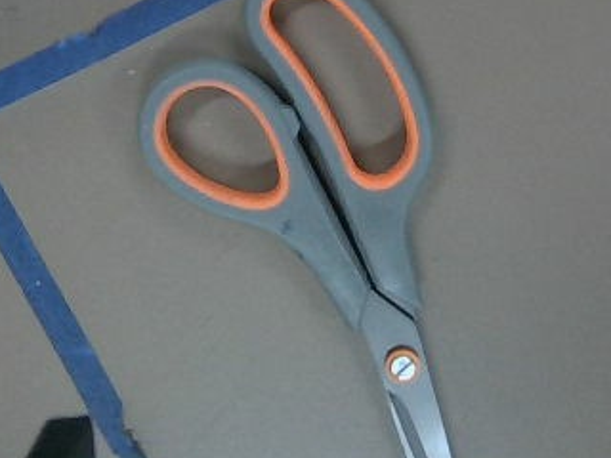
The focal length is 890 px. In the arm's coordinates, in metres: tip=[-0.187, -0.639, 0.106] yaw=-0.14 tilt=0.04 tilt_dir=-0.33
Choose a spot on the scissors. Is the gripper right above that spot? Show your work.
Scissors: at (338, 212)
Going straight down, the gripper lands at: (323, 269)
Error right in the image ≈ 0.005 m
Error up in the image ≈ 0.016 m
Image right, in the arm's axes = (cos(yaw), sin(yaw)) = (cos(-0.14), sin(-0.14)) = (0.990, -0.140)
Image up, in the arm's axes = (-sin(yaw), cos(yaw)) = (0.140, 0.990)
Move = error right × image right + error up × image up = 0.005 × (0.990, -0.140) + 0.016 × (0.140, 0.990) = (0.007, 0.015) m
Goal = tip + move = (-0.187, -0.639) + (0.007, 0.015) = (-0.180, -0.624) m
Length of the move = √(0.007² + 0.015²) = 0.017 m
Lined up (within 0.02 m)? 0.017 < 0.02, so yes
